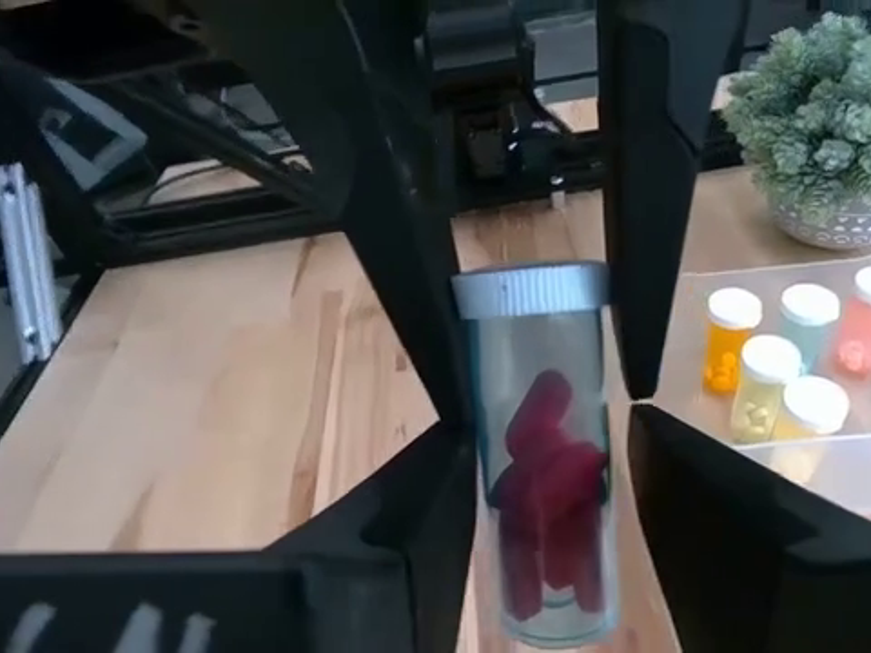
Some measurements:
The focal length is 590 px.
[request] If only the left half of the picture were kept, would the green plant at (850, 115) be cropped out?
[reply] yes
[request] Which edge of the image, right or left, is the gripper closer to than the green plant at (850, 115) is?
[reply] left
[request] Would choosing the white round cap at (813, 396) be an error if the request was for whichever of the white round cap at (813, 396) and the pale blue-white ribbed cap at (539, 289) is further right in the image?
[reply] no
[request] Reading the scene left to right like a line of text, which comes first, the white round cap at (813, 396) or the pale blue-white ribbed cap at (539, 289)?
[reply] the pale blue-white ribbed cap
